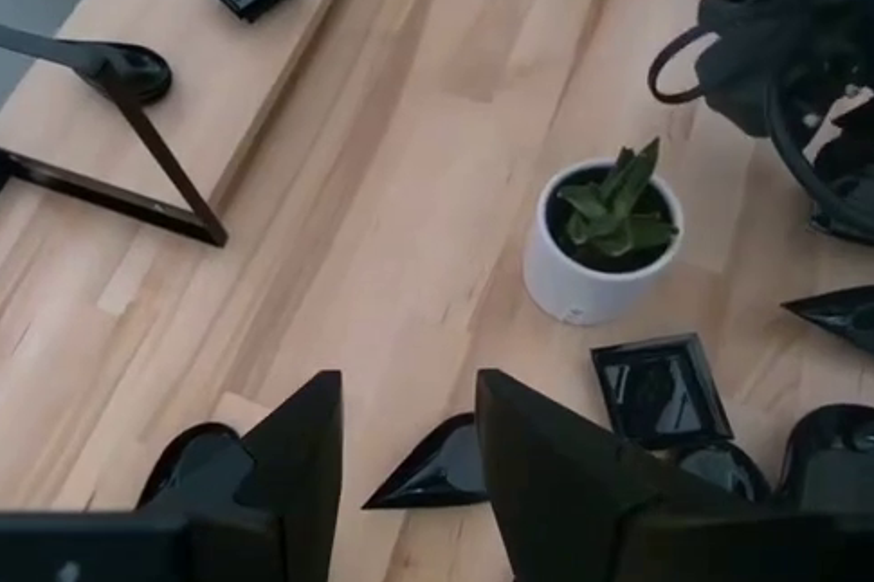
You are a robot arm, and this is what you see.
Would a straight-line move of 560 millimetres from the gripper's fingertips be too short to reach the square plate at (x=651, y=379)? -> no
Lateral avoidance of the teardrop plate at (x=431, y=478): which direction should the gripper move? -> left
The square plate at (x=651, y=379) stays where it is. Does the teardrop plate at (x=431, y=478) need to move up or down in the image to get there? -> up
